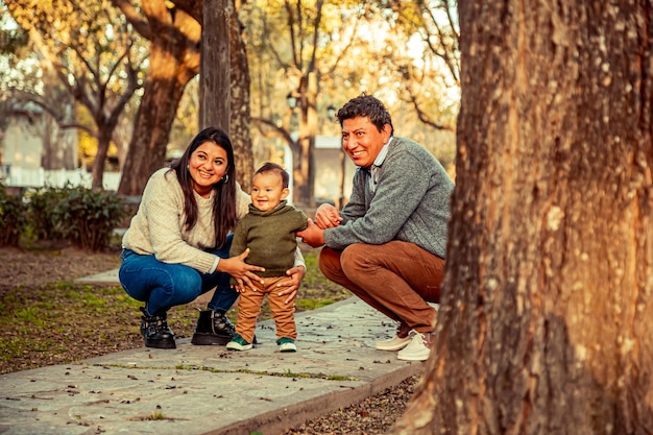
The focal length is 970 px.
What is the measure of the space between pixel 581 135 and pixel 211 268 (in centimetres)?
322

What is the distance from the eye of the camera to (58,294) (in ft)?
31.6

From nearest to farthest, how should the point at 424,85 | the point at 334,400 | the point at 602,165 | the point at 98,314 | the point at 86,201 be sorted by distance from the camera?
the point at 602,165 < the point at 334,400 < the point at 98,314 < the point at 86,201 < the point at 424,85

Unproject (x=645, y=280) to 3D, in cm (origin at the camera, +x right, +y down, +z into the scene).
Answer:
(105, 21, 320)

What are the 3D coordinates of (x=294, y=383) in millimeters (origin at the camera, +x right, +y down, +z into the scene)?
(-162, 845, 4938)

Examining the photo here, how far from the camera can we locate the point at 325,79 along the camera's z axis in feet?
122

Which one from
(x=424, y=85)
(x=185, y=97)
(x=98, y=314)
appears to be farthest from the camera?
(x=185, y=97)

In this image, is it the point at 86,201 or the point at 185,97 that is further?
the point at 185,97

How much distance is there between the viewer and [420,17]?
2694 cm

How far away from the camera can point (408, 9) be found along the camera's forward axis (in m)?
27.5

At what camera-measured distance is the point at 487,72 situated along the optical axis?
3.28 m

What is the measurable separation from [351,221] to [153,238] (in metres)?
1.22

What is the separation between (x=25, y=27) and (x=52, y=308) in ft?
54.4

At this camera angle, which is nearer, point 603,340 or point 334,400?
point 603,340

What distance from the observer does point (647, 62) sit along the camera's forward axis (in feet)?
10.5

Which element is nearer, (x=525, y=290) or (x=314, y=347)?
(x=525, y=290)

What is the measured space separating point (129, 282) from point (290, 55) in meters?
55.1

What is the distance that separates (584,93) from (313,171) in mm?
29210

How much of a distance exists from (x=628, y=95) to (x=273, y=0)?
1182 inches

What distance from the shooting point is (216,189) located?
6207mm

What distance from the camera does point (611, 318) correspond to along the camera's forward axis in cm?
318

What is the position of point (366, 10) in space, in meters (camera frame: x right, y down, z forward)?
(1.12, -5.74, 26.95)

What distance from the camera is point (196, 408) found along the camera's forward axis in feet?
14.1
